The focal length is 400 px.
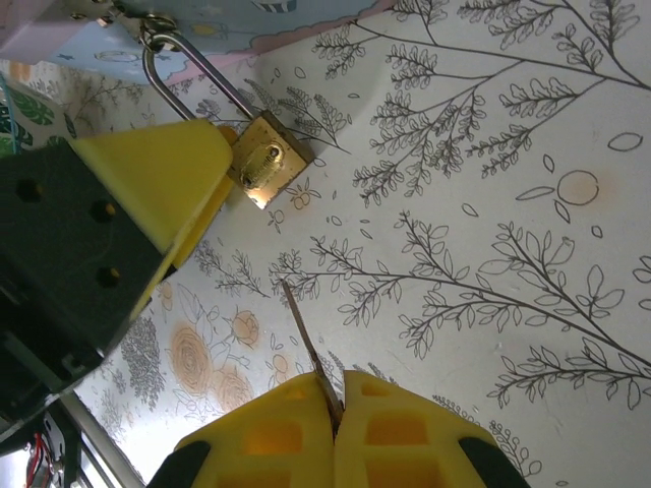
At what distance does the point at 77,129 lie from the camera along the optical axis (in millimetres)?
305

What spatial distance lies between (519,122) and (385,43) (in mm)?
53

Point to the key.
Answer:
(307,351)

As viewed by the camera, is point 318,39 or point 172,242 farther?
point 318,39

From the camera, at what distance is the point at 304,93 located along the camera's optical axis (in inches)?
6.10

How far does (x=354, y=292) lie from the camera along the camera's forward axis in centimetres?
14.6

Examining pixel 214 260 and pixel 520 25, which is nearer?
pixel 520 25

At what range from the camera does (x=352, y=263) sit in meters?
0.15

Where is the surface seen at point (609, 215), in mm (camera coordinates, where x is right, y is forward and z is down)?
(68, 95, -7)

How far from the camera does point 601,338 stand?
9.8 cm

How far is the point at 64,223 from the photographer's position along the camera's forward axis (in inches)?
3.95

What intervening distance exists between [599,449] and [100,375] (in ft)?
1.08

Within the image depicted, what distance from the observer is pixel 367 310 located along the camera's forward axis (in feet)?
0.47

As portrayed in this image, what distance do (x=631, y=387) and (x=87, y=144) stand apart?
0.15 m

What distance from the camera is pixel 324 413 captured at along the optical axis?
71 millimetres

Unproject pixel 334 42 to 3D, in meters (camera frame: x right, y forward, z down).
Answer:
(0.002, 0.144, -0.074)

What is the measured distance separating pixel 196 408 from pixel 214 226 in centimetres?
10.4

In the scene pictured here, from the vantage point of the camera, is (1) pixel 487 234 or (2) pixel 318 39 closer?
(1) pixel 487 234
